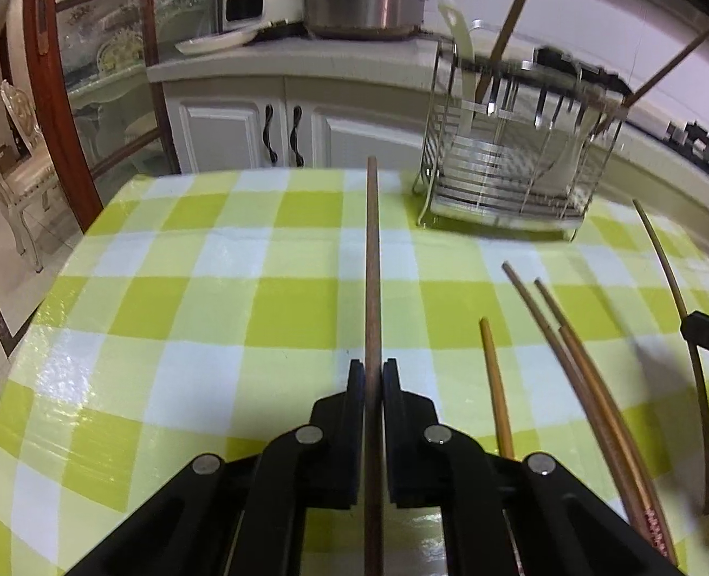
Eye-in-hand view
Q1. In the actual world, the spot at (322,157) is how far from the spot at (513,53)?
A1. 65.3cm

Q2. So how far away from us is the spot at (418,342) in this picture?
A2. 19.8cm

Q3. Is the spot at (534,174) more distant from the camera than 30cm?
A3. No

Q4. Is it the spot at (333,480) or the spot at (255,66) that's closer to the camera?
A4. The spot at (333,480)

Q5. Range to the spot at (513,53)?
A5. 68.7cm

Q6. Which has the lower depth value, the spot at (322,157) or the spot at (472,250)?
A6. The spot at (472,250)

